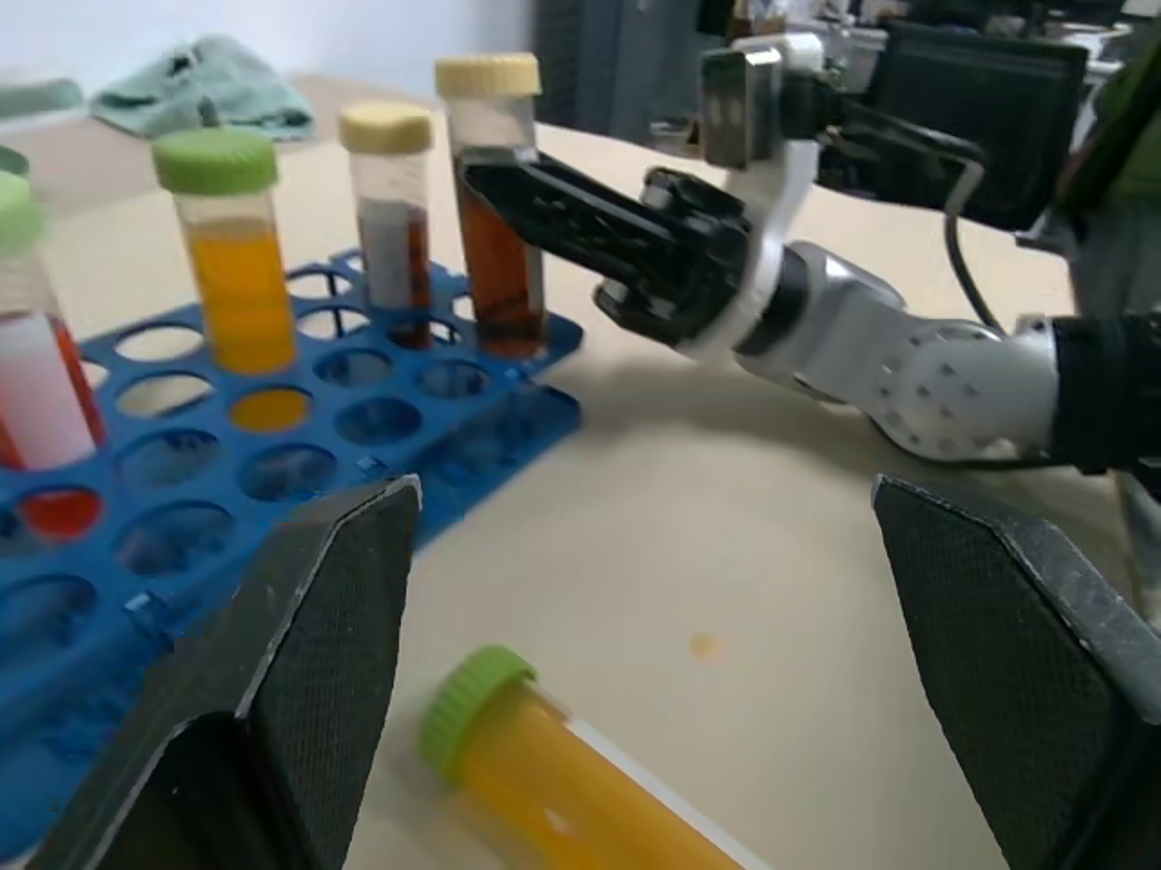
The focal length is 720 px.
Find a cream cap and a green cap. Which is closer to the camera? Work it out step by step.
Cream cap: at (481, 77), depth ≈ 22.5 cm
Green cap: at (214, 162), depth ≈ 20.2 cm
Compare the depths: 20.2 < 22.5
Closer: green cap
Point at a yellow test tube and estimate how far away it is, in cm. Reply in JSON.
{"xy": [574, 798], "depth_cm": 15.8}
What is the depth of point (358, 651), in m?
0.076
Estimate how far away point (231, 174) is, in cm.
20.5
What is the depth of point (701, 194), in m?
0.268
